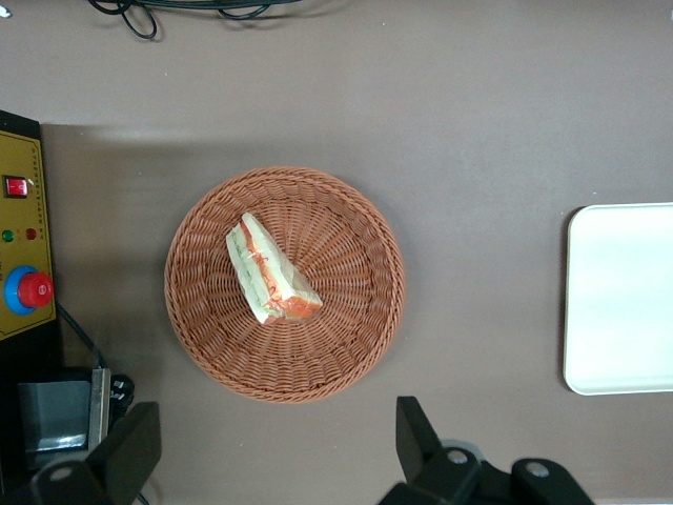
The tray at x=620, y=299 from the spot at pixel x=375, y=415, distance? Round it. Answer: 0.38 m.
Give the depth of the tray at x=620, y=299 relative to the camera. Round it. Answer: 0.56 m.
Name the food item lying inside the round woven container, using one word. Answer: Sandwich
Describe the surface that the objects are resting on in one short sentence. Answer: The objects are resting on a smooth, plain grey surface.
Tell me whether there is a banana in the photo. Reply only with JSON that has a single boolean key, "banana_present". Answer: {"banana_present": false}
